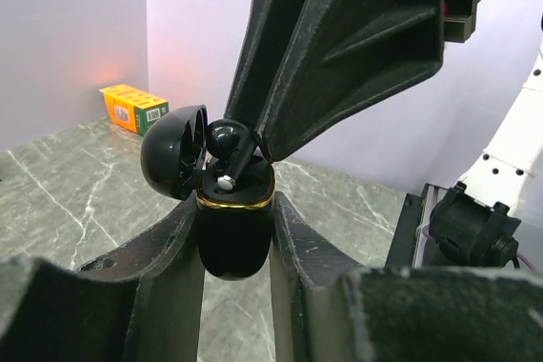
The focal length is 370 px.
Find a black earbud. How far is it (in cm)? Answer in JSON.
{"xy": [231, 141], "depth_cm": 12.3}
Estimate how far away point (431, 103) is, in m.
0.678
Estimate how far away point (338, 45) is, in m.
0.122
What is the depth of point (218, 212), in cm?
11.2
